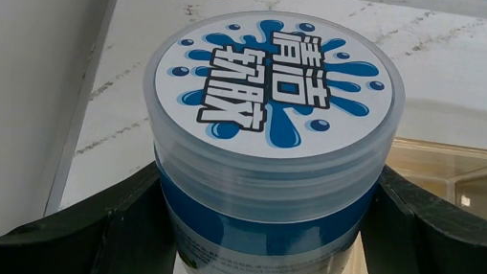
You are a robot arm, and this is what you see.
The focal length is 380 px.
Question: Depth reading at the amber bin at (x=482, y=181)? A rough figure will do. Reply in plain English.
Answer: The amber bin at (x=482, y=181) appears at a camera distance of 193 mm.

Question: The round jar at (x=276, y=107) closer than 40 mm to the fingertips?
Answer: Nope

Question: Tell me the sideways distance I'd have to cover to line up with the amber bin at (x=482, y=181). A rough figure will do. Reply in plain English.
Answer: To be in line with the amber bin at (x=482, y=181), the fingertips should slide 107 mm to the right.

